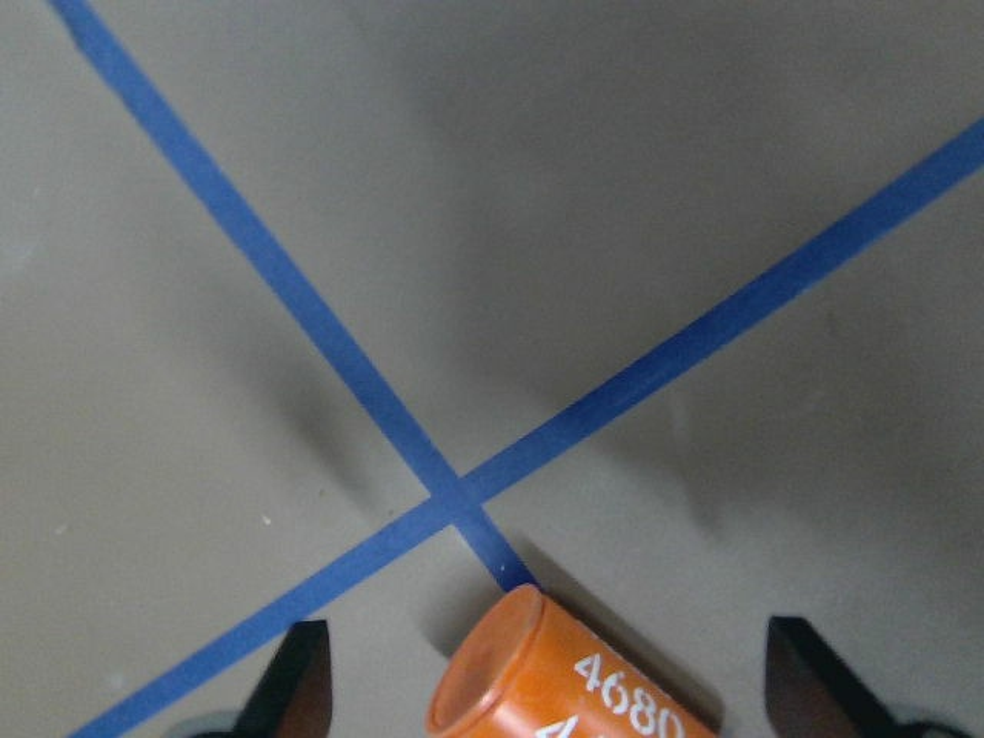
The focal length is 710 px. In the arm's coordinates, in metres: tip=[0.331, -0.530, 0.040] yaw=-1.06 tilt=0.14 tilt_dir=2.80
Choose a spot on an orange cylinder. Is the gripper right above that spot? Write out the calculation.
Orange cylinder: pixel (561, 683)
Going straight down, the gripper lands at: (555, 548)
Offset right in the picture ≈ 0.002 m
Offset up in the picture ≈ -0.018 m
Picture right, in the arm's axes = (cos(yaw), sin(yaw)) = (cos(-1.06), sin(-1.06)) = (0.489, -0.872)
Picture up, in the arm's axes = (-sin(yaw), cos(yaw)) = (0.872, 0.489)
Move = offset right · picture right + offset up · picture up = 0.002 · (0.489, -0.872) + (-0.018) · (0.872, 0.489) = (-0.015, -0.011) m
Target = tip + move = (0.331, -0.530) + (-0.015, -0.011) = (0.316, -0.541) m
Distance to move = √((-0.015)² + (-0.011)²) = 0.019 m
Lined up (within 0.02 m)? 0.019 < 0.02, so yes
